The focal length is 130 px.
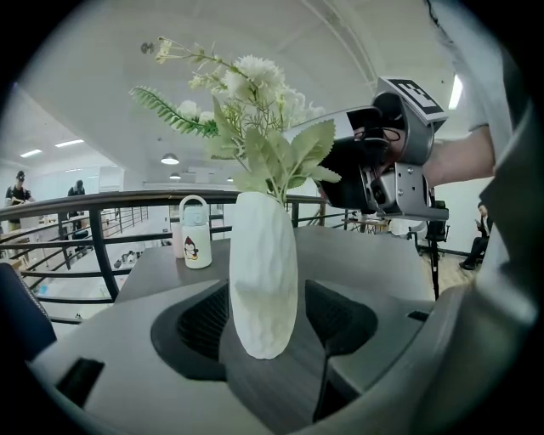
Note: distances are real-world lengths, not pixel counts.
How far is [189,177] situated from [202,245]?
705.1 cm

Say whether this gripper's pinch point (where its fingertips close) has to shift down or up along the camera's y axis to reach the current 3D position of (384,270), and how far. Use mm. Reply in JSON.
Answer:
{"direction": "down", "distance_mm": 117}

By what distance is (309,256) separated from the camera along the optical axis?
0.486 meters

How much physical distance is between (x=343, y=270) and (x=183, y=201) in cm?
54.1

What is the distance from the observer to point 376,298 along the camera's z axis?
0.214 meters

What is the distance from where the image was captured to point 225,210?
7.612 metres

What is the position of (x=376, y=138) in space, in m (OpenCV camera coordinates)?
(0.091, -0.070, 0.083)

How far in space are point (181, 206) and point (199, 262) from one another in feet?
0.592

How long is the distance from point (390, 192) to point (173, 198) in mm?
795

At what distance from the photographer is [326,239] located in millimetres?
720

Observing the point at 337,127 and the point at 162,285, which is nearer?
the point at 337,127

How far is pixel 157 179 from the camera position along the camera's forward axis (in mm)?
5072

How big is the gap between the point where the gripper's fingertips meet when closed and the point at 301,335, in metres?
0.147

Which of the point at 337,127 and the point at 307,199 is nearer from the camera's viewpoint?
the point at 337,127

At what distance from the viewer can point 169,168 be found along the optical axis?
15.989 ft

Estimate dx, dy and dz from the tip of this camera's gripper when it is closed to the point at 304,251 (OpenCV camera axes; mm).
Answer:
(129, 89, 429)

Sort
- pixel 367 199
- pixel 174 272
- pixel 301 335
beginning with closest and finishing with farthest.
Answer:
1. pixel 367 199
2. pixel 301 335
3. pixel 174 272

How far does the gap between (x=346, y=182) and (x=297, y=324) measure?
23.4cm

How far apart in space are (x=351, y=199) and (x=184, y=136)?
542.4 cm

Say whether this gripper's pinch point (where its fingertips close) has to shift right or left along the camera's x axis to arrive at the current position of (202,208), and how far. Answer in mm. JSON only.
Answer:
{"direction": "left", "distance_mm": 230}

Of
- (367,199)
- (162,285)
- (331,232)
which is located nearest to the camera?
(367,199)

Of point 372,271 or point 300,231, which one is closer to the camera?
point 372,271

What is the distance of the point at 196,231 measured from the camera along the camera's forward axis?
0.342 meters

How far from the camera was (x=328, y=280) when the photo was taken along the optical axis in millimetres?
314

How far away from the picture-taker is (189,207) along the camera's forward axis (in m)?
0.342

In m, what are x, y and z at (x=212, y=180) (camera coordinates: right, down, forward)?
(-3.341, -2.100, 6.567)

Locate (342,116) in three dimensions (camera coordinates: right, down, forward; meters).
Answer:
(0.060, -0.089, 0.087)
